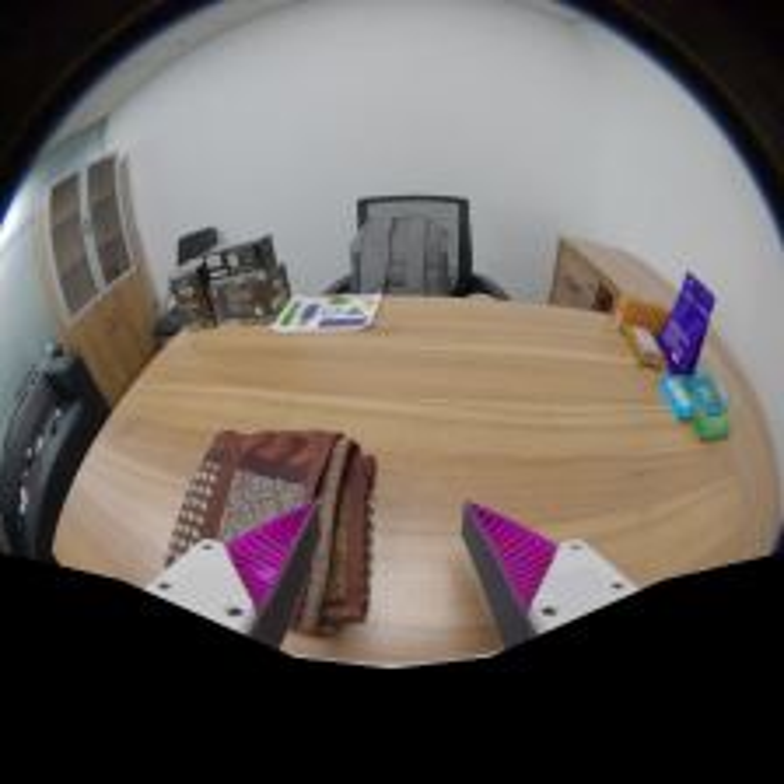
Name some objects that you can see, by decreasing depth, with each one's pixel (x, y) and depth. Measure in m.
black office chair: [190, 246]; 1.477 m
black office chair: [449, 211]; 0.958 m
gray backpack: [407, 253]; 0.901 m
white printed paper: [344, 309]; 0.570 m
dark cardboard box: [243, 299]; 0.517 m
dark cardboard box: [187, 285]; 0.495 m
dark cardboard box: [232, 260]; 0.471 m
orange package: [628, 309]; 0.465 m
brown patterned folded cloth: [246, 481]; 0.251 m

